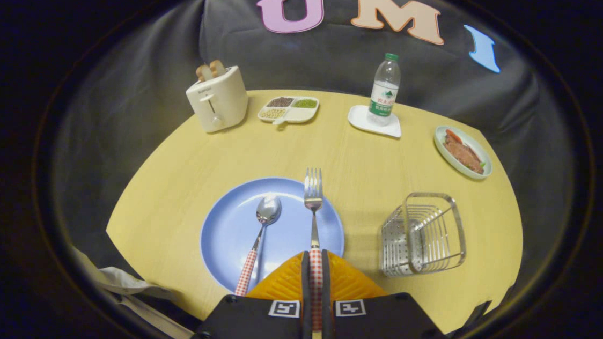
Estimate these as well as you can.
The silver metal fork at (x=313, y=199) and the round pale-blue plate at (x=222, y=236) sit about 16.7 centimetres from each other.
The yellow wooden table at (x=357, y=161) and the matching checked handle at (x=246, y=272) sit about 29.9 centimetres from each other.
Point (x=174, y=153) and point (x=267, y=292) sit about 53.5 centimetres from each other.
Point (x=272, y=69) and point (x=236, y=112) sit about 36.2 centimetres from each other.
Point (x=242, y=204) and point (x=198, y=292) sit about 20.7 centimetres from each other.
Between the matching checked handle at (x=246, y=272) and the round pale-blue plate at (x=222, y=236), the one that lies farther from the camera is the round pale-blue plate.
